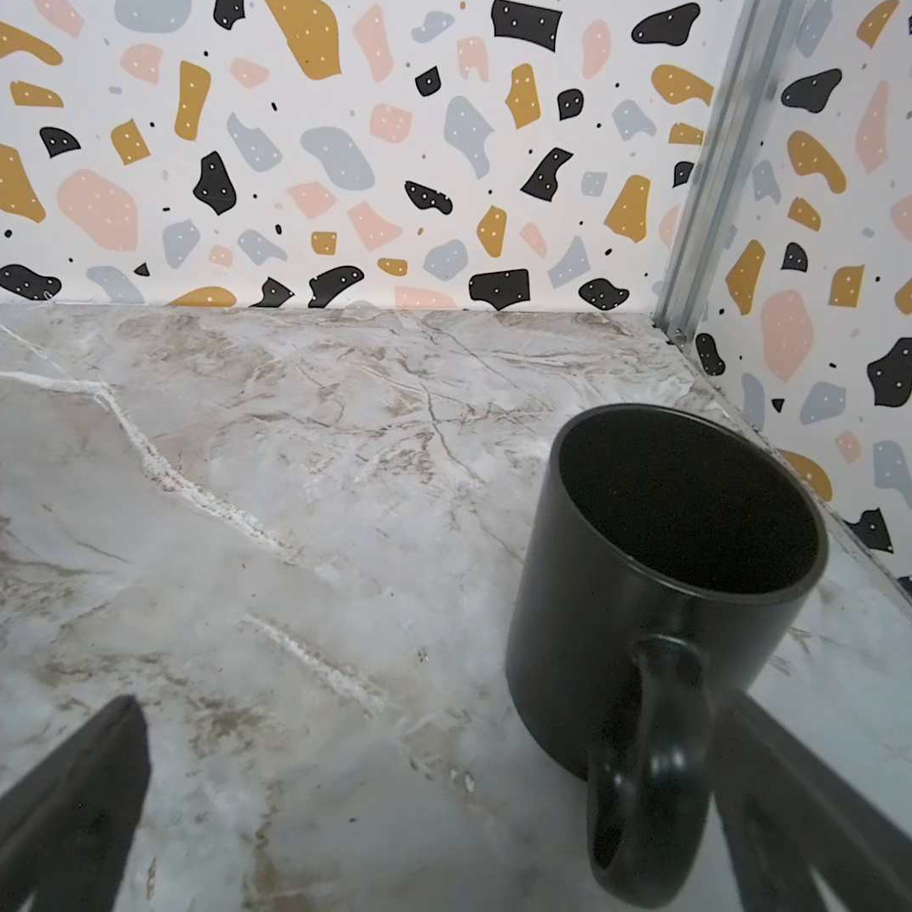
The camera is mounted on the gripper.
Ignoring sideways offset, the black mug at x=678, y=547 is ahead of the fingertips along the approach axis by 11.4 cm.
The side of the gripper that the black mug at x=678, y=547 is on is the right.
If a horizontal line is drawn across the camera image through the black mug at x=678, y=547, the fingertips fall below it.
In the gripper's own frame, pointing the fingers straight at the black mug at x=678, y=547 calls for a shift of 9.5 cm to the right and 6.1 cm down.
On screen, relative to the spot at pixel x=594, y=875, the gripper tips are higher.
